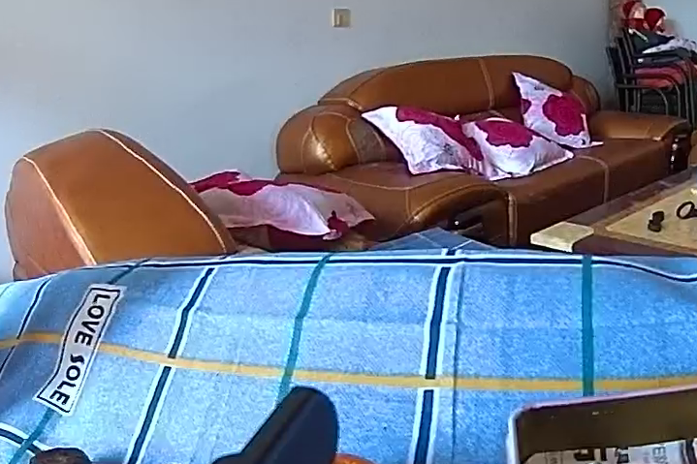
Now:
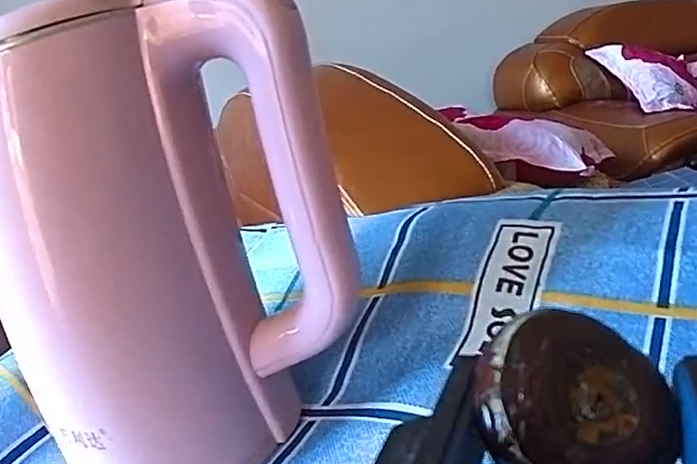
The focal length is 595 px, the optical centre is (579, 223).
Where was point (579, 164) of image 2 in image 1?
[323, 228]
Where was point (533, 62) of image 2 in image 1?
[311, 125]
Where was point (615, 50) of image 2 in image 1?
[389, 112]
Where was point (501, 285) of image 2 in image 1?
[78, 336]
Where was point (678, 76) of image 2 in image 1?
[448, 136]
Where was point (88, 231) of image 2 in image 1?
out of view
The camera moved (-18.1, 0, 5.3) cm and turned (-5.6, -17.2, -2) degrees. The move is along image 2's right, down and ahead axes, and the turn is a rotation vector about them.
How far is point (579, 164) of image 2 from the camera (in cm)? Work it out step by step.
Match in image 1: (323, 228)
Lens distortion: too large to triangulate
Estimated depth ≈ 133.0 cm
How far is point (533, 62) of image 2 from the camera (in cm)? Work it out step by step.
Match in image 1: (311, 125)
Lens distortion: too large to triangulate
Estimated depth ≈ 234.7 cm
